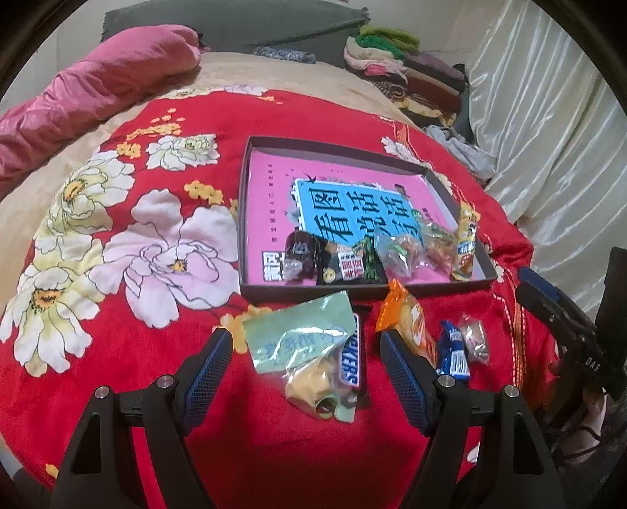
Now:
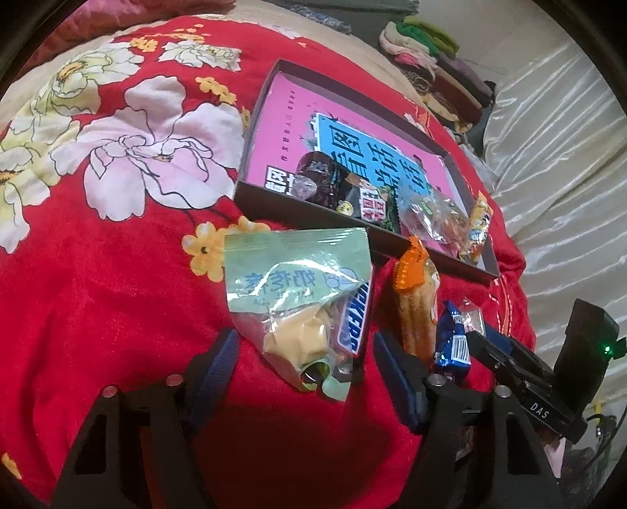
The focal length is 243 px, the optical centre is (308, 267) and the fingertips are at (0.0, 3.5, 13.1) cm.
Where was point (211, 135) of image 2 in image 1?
[212, 237]
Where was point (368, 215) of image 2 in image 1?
[348, 274]
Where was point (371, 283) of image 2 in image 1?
[359, 330]
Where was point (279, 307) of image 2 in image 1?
[292, 364]
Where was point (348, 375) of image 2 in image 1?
[354, 402]
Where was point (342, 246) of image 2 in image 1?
[330, 309]
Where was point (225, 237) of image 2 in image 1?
[242, 322]
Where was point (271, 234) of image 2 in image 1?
[274, 314]
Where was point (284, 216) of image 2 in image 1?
[281, 298]
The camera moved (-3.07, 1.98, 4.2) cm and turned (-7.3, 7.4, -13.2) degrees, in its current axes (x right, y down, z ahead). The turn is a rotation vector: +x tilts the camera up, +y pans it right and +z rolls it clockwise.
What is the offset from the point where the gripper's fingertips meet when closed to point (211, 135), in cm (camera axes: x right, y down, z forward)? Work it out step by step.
Same point in image 1: (212, 237)
Lens distortion: too large to triangulate
Depth ≈ 14.6 cm
Right of the camera ≈ -7.0 cm
Down from the camera ≈ -9.6 cm
Offset = (right, down, depth) − fingertips = (-7.0, -9.6, 14.6) − (0.0, 3.5, 13.1) = (-7.0, -13.1, 1.5) cm
Would the fingertips close on that exact spot? no
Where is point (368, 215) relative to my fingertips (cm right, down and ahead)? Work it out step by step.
Same point in image 1: (348, 274)
Lens distortion: small
With the camera's turn undone = (348, 274) rotated by (7.3, -7.4, 13.2) degrees = (317, 249)
Parallax in x = 317 − 368 = -51 px
Pixels from centre = 317 − 308 = 9 px
Depth = (focal length × move right − pixels from centre × move ahead) ÷ parallax = (243 × (-3.07) − 9 × 4.2) ÷ (-51) = (-746.01 − 37.8) ÷ (-51) = -783.81 ÷ (-51) = 15.4 cm
Right of the camera ≈ 3.9 cm
Down from the camera ≈ -3.5 cm
Offset = (right, down, depth) − fingertips = (3.9, -3.5, 15.4) − (0.0, 3.5, 13.1) = (3.9, -7.0, 2.3) cm
Would the fingertips close on that exact spot? no
